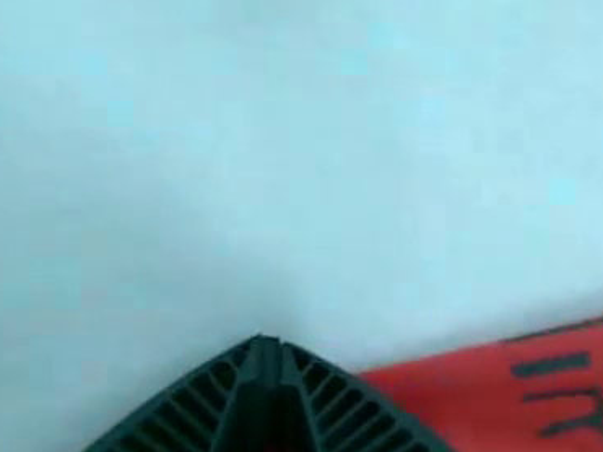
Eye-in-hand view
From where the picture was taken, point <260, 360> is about 11.9 centimeters away.
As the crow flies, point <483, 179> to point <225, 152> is 4.3 centimeters.
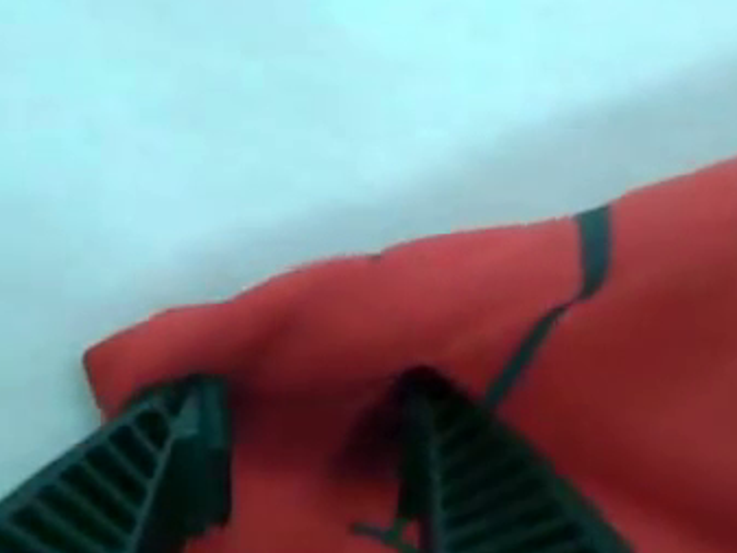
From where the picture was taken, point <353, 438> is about 13.3 centimeters away.
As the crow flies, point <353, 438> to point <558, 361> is 2.9 centimeters.
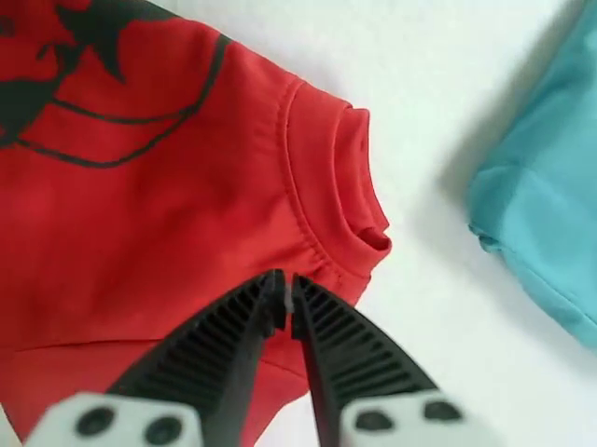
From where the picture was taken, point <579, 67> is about 17.3 centimeters away.
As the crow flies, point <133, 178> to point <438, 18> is 14.5 centimeters.
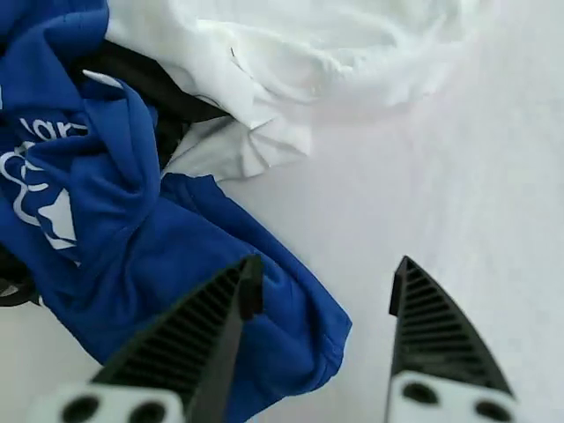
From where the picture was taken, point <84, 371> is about 27.0 centimeters away.
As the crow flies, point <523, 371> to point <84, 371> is 26.4 centimeters.
